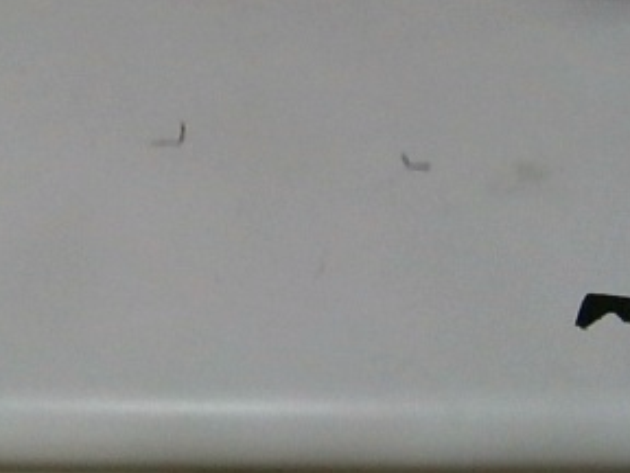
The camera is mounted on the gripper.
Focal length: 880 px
Quick one: depth of the spot at pixel x=456, y=360, in centimetres?
about 30.1 centimetres
How distant is the spot at pixel x=425, y=399 from the spot at pixel x=108, y=99, in centimetres?
about 22.3 centimetres
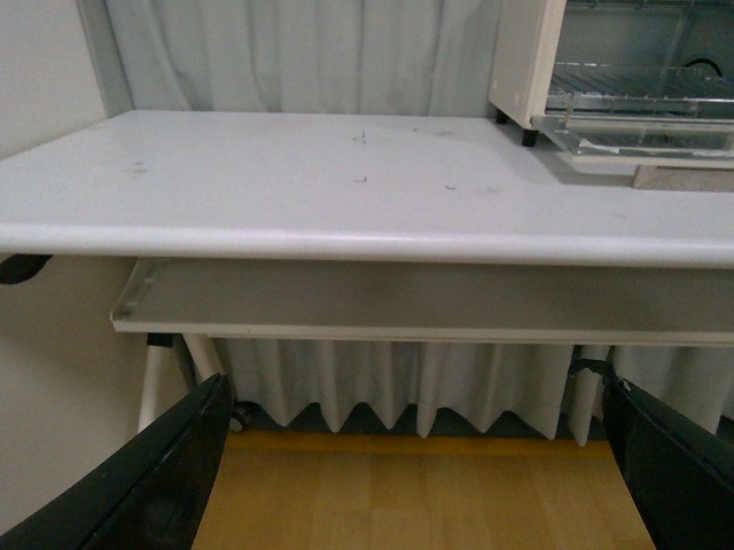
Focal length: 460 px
Quick one: depth of the spot at pixel x=579, y=125, in centimetres?
about 47.7 centimetres
How distant is the spot at pixel x=579, y=125 from the spot at pixel x=399, y=37, in centimetres?
about 32.6 centimetres
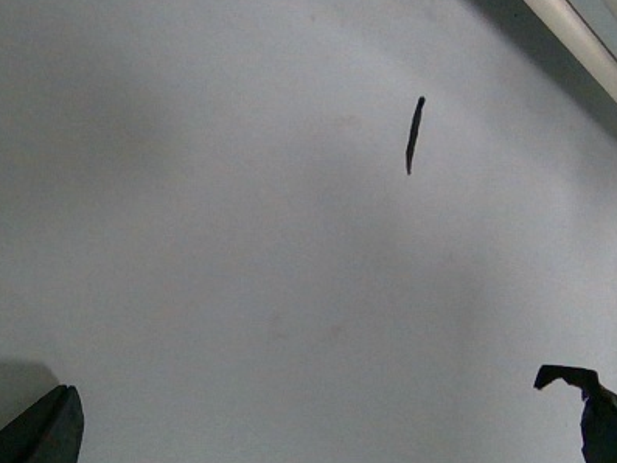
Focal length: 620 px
Quick one: depth of the spot at pixel x=519, y=107, in centimetres?
about 20.9 centimetres
How distant is the spot at pixel x=526, y=281 from the spot at pixel x=575, y=222, in centimetres?
about 4.6 centimetres
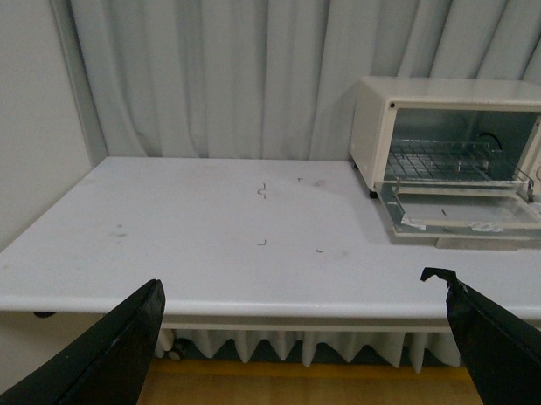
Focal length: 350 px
Quick one: depth of the spot at pixel x=235, y=230, in centimetres?
about 58.1 centimetres
How distant is the spot at pixel x=409, y=31 from the spot at pixel x=294, y=48, in centimetres?
about 22.7 centimetres
